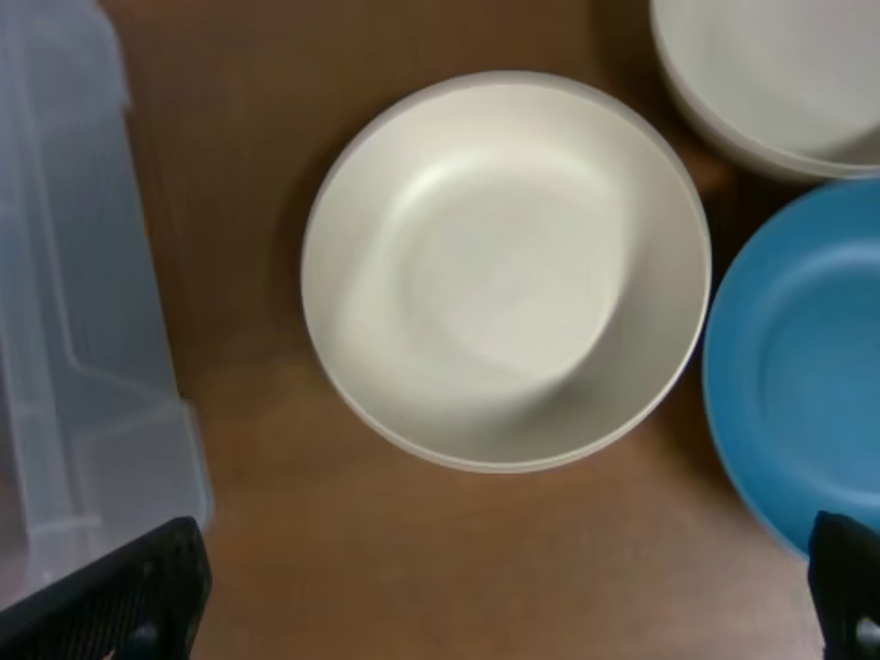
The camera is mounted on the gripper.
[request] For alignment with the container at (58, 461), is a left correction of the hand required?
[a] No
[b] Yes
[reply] [b] Yes
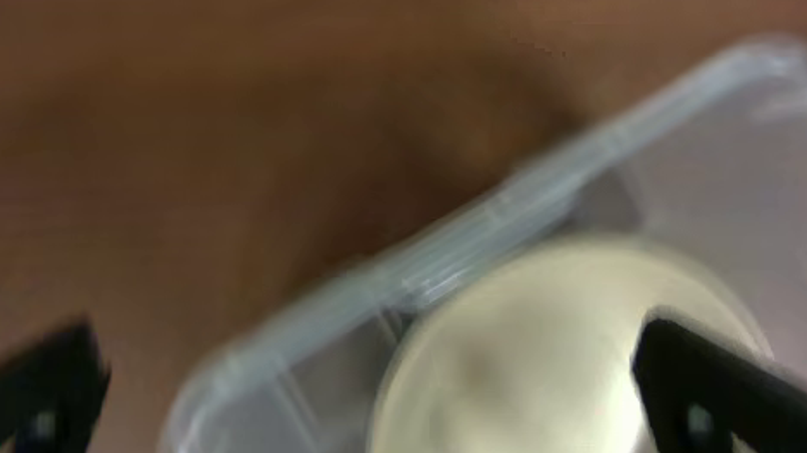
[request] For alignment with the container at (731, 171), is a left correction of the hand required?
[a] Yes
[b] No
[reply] [b] No
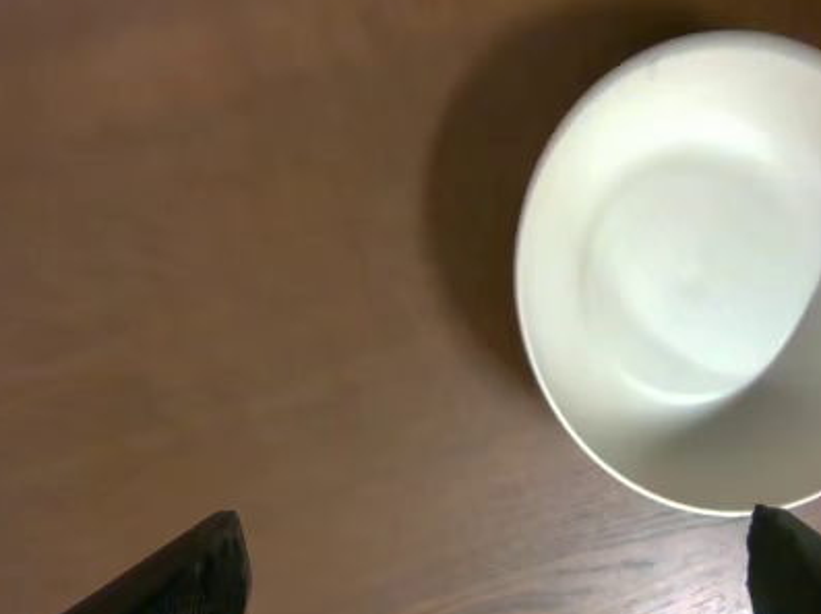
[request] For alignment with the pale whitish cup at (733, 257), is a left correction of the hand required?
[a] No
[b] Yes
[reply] [a] No
